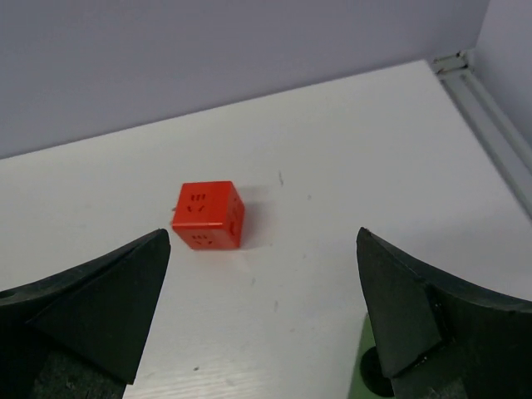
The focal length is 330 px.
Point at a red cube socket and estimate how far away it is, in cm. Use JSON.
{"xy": [208, 220], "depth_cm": 33.2}
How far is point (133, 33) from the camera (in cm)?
41.4
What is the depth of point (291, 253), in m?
0.357
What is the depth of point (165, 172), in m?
0.458
